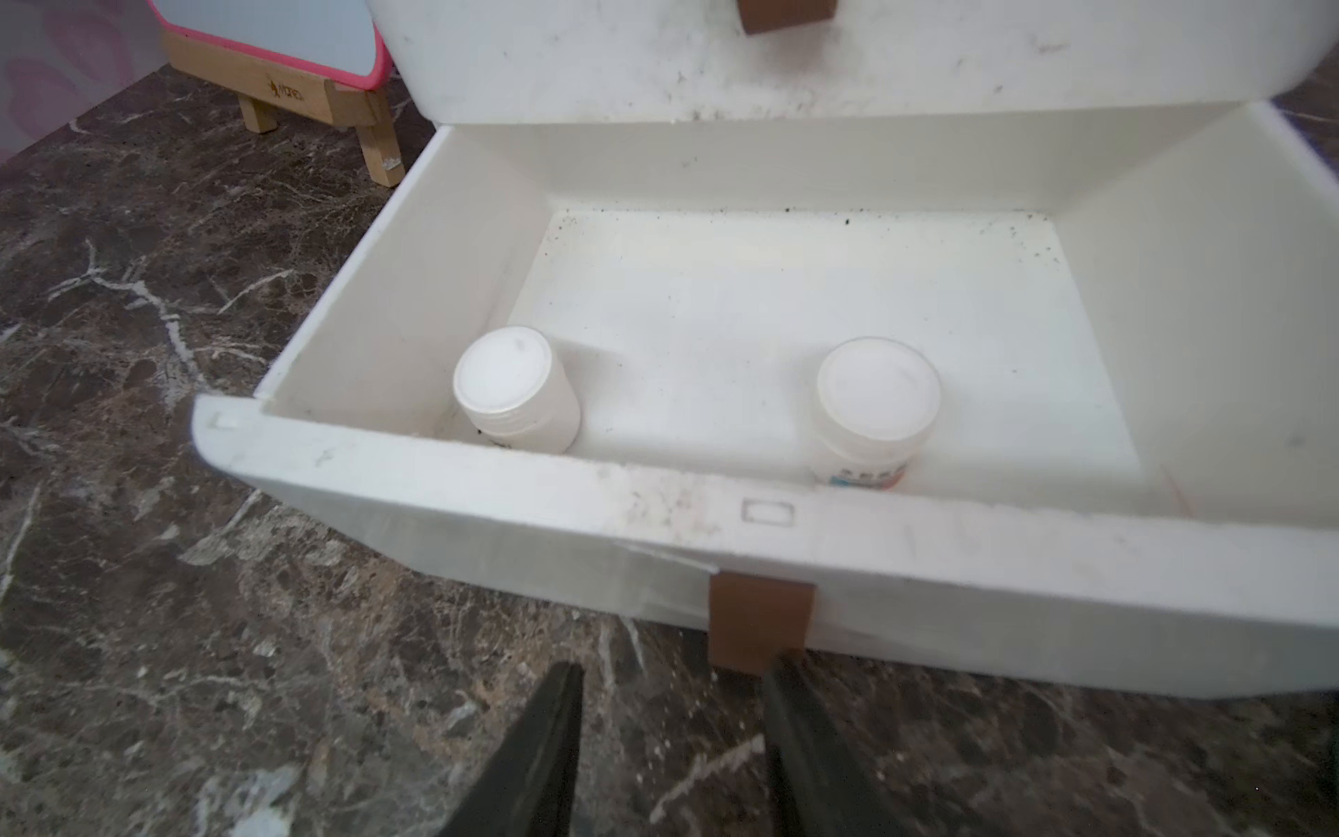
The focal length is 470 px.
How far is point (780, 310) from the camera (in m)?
0.192
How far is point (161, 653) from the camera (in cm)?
16.1
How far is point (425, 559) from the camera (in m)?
0.141
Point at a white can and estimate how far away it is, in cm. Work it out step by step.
Location: (513, 390)
Opposite edges: (474, 425), (563, 367)
Size in the image = sqrt((563 - 474)^2 + (425 - 367)^2) = 106 px
True size: about 3.2 cm
Distance from the camera = focal length * true size / size in the image = 470 * 3.2 / 106 = 14.2 cm
